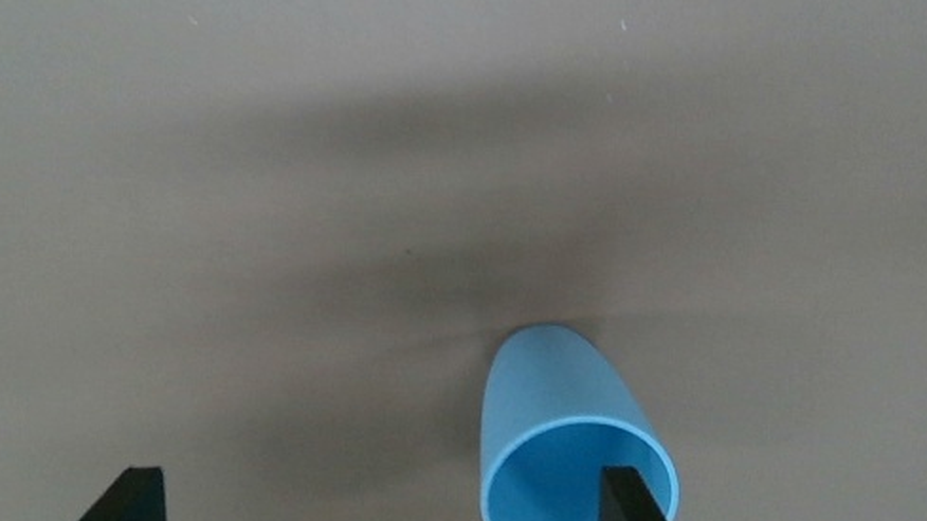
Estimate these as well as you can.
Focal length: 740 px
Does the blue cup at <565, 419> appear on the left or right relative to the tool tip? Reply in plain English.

The blue cup at <565, 419> lies to the gripper's right.

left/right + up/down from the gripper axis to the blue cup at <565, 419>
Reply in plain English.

The in-plane displacement from the gripper axis to the blue cup at <565, 419> amounts to 6.0 cm to the right and 2.6 cm down.

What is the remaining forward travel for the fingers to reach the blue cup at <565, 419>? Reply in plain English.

Along the gripper's pointing direction, the blue cup at <565, 419> lies ahead of the fingertips by 10.3 cm.

